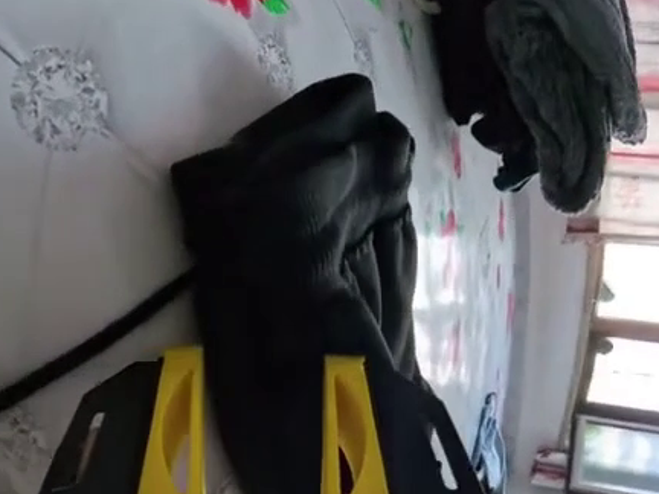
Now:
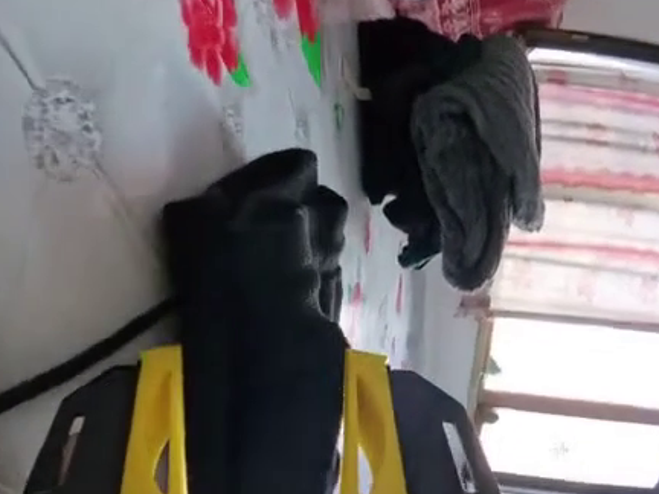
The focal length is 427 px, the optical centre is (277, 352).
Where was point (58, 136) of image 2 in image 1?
[55, 105]
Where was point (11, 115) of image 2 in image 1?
[0, 96]
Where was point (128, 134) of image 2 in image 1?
[142, 87]
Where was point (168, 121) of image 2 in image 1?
[189, 64]
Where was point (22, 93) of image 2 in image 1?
[7, 73]
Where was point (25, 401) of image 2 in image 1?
[64, 377]
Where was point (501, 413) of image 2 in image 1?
[615, 343]
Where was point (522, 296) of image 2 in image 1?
[632, 216]
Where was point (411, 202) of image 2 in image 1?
[501, 118]
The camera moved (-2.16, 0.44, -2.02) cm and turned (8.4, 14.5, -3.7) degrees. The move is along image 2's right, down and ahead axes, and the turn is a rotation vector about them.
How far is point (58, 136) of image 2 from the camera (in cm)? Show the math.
Same point in image 1: (55, 105)
Lens distortion: too large to triangulate
Estimated depth ≈ 13.2 cm
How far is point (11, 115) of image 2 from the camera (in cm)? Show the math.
Same point in image 1: (0, 96)
Lens distortion: too large to triangulate
Estimated depth ≈ 11.3 cm
